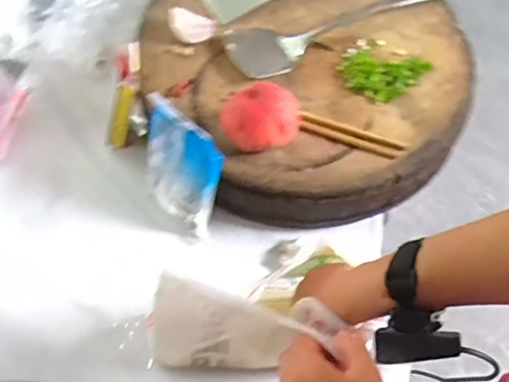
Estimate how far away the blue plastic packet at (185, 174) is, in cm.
66.4
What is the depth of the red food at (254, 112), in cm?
63.7
